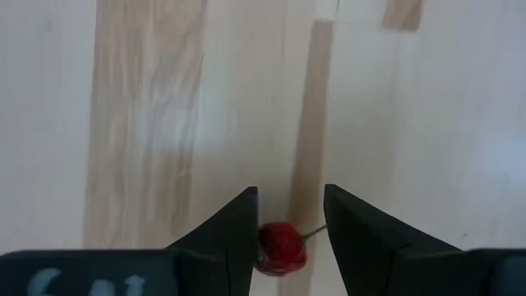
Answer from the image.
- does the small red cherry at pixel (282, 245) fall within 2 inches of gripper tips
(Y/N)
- Y
